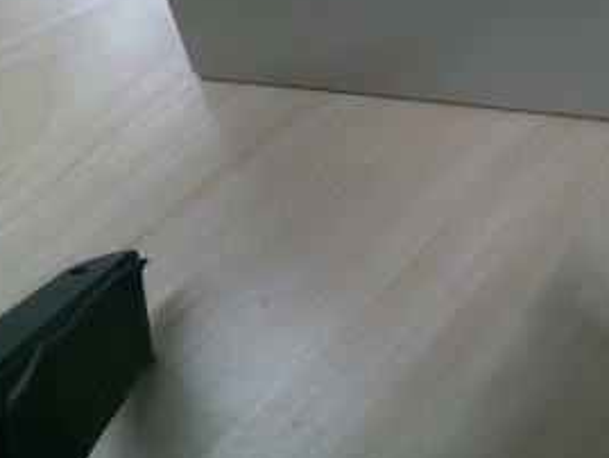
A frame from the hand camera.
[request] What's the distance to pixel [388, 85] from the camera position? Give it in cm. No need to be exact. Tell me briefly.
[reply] That's 12 cm.
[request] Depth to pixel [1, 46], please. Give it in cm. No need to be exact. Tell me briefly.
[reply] Estimated at 14 cm.
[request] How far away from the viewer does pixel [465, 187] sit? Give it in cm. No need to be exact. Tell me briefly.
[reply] Around 11 cm.
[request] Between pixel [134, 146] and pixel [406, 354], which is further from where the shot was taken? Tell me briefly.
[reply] Pixel [134, 146], it's more distant.
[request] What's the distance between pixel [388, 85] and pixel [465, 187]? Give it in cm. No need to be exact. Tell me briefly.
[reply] About 3 cm, straight-line.
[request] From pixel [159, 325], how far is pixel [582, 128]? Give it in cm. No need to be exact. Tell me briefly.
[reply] Best guess: 11 cm.
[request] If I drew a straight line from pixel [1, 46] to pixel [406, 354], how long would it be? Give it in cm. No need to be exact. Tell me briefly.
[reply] I'd say 14 cm.
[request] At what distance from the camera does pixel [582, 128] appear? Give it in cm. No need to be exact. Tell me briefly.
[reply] Depth: 12 cm.
